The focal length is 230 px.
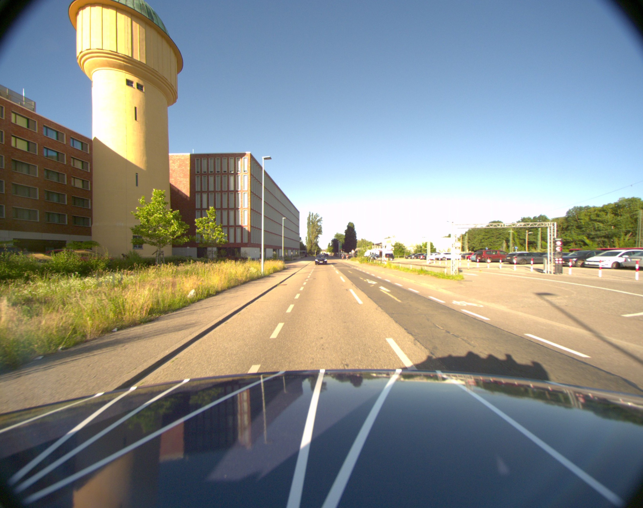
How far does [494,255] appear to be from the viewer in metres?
31.5

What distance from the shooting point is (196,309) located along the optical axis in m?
7.08

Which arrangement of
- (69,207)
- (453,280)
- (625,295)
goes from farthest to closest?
(69,207) → (453,280) → (625,295)

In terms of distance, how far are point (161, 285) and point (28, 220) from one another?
40582mm

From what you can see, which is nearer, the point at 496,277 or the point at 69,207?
the point at 496,277

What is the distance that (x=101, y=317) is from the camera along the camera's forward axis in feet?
15.4

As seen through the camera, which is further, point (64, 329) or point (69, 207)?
point (69, 207)

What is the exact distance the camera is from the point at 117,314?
202 inches

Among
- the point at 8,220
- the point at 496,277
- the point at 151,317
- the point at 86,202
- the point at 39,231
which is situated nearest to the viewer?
the point at 151,317

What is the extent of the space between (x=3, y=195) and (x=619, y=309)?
52945mm

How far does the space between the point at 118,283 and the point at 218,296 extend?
3.55m

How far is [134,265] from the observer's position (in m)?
14.9

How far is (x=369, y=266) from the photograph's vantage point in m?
31.2

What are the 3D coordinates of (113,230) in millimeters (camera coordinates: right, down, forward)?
(-27189, -3431, 29313)

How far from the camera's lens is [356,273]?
2017 cm

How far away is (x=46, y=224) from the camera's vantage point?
31.6 metres

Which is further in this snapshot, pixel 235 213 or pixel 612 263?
pixel 235 213

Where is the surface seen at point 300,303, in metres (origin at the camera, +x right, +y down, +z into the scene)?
(-0.79, 1.65, 7.92)

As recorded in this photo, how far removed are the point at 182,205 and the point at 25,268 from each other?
132ft

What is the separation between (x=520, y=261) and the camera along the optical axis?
2636cm

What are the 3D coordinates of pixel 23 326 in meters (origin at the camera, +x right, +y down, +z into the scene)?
(-6.24, 1.45, 4.71)

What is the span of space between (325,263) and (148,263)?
24.8 metres

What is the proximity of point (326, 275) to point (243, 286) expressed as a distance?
26.3 ft
